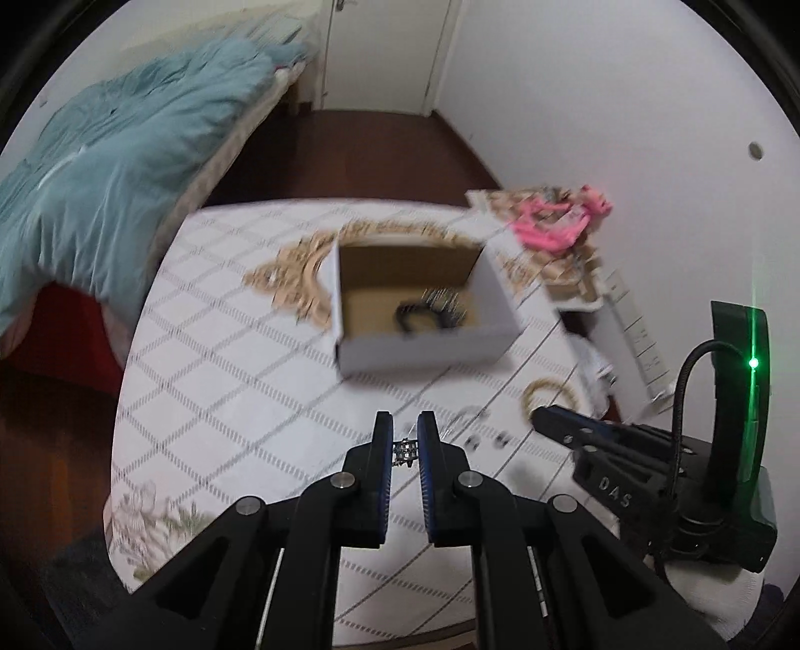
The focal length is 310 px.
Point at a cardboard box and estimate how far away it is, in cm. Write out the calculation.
Location: (379, 274)
Endpoints: (420, 243), (431, 367)
Size in the image = √((431 - 420)² + (367 - 243)²) = 124 px
True size ≈ 13.9 cm
Distance from the camera = focal length × true size / size in the image = 310 × 13.9 / 124 = 34.8 cm
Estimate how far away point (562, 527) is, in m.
0.052
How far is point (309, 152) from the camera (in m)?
1.382
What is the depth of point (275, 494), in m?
0.234
